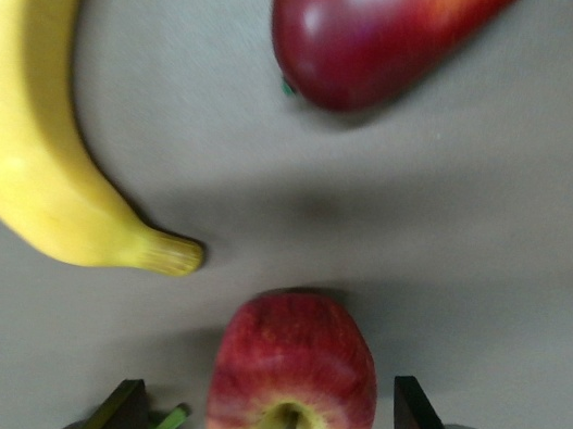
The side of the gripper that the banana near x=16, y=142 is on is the left.
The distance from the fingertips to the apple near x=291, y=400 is 0.012 m.
